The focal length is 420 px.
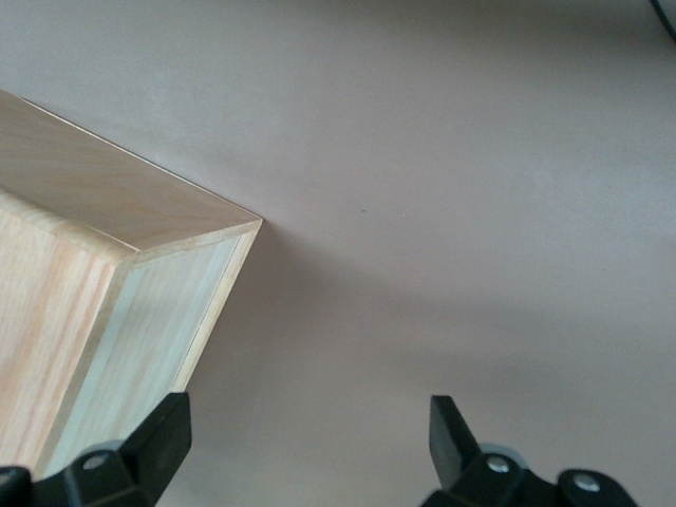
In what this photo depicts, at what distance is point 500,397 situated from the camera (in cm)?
54.1

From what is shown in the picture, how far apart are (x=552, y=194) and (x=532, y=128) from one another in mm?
80

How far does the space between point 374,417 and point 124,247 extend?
1.367 feet

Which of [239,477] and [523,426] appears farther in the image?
[239,477]

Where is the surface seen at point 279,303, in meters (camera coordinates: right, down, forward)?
(-0.085, 0.069, 0.545)

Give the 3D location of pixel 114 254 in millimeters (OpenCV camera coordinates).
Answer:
(-139, 2, 255)

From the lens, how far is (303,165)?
505mm

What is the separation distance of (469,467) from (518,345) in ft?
1.533

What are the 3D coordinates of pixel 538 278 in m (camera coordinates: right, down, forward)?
(0.234, 0.034, 0.508)

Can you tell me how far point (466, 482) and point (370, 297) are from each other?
436 mm

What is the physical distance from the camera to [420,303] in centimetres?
52.5

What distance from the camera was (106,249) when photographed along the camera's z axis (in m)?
0.255

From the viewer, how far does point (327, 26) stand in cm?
47.6

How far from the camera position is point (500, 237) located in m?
0.503

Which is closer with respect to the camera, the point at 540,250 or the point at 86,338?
the point at 86,338

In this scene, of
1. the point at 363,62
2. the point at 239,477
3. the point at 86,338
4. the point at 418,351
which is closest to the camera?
the point at 86,338

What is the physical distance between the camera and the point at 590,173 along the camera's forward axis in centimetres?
48.3

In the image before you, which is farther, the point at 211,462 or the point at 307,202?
the point at 211,462

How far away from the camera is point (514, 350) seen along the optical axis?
0.526m

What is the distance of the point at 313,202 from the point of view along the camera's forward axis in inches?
20.16

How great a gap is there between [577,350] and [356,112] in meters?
0.396

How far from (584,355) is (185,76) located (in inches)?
23.28

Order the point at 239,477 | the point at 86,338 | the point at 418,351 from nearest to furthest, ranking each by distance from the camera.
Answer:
the point at 86,338 → the point at 418,351 → the point at 239,477
